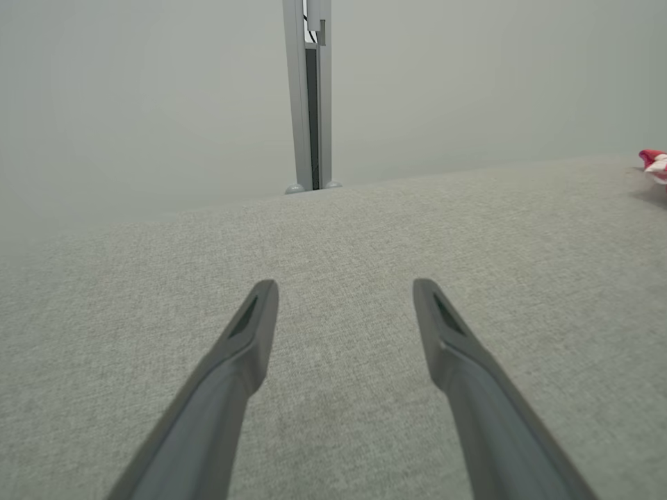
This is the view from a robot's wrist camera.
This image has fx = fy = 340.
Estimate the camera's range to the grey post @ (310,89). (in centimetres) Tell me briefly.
The z-distance from the camera to the grey post @ (310,89) is 60.5 centimetres.
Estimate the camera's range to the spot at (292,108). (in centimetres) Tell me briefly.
The z-distance from the camera to the spot at (292,108) is 60.5 centimetres.
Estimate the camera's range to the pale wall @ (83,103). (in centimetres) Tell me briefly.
The z-distance from the camera to the pale wall @ (83,103) is 51.1 centimetres.
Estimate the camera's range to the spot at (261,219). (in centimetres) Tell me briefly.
The z-distance from the camera to the spot at (261,219) is 28.9 centimetres.
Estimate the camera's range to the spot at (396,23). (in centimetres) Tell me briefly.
The z-distance from the camera to the spot at (396,23) is 56.8 centimetres.
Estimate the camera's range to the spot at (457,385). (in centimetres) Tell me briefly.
The z-distance from the camera to the spot at (457,385) is 7.1 centimetres.
